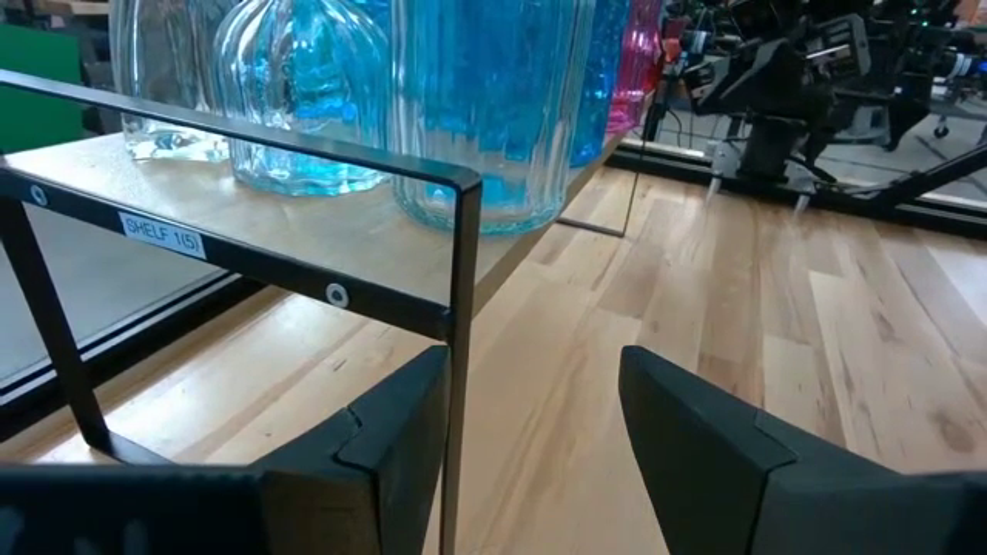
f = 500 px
[request] Q: lateral offset of the frame label at column 159, row 233 from the end effector's fingertips. Use meters.
[reply] Left: 0.118 m
[request] Looking through the wrist camera, do I go up or down to face the frame label at column 159, row 233 head-on?
[reply] Up
